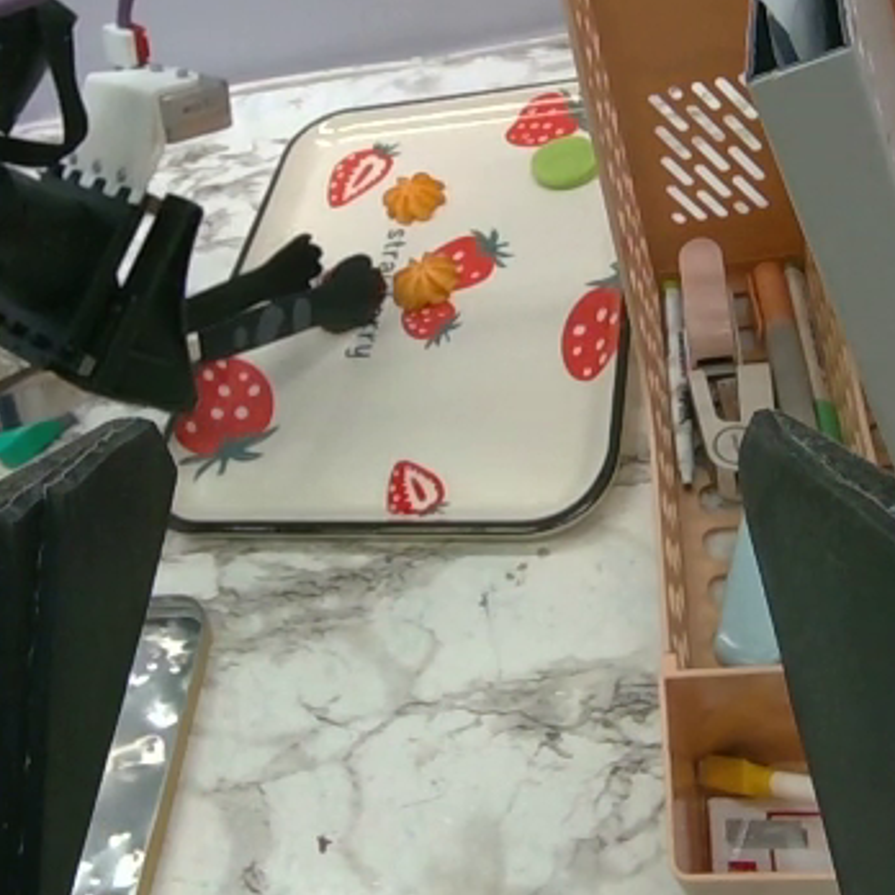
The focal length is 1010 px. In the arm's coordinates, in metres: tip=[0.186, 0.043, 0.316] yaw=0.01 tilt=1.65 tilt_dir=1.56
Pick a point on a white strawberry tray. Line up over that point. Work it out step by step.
White strawberry tray: pixel (461, 415)
Where the gripper would land: (667, 870)
Error right in the image ≈ -0.089 m
Error up in the image ≈ 0.254 m
Image right, in the arm's axes = (cos(yaw), sin(yaw)) = (cos(0.01), sin(0.01)) = (1.000, 0.010)
Image up, in the arm's axes = (-sin(yaw), cos(yaw)) = (-0.010, 1.000)
Move = error right * image right + error up * image up = -0.089 * (1.000, 0.010) + 0.254 * (-0.010, 1.000) = (-0.092, 0.253) m
Goal = tip + move = (0.186, 0.043) + (-0.092, 0.253) = (0.094, 0.296) m
Distance to move = sqrt((-0.092)^2 + 0.253^2) = 0.269 m
Lined up before moving (within 0.02 m)? 0.269 >= 0.02, so no
